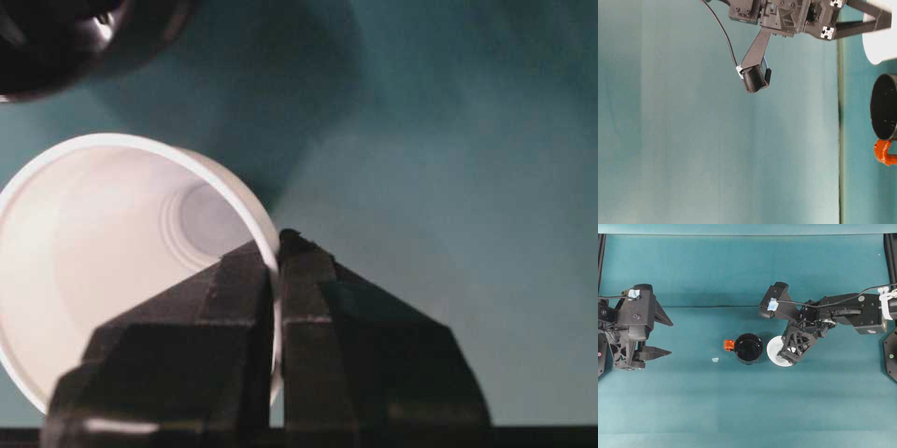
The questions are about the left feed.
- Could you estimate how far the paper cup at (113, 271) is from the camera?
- 160 mm
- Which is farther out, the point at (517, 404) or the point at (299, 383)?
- the point at (517, 404)
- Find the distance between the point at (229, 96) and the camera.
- 194 mm
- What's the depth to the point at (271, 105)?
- 194 mm
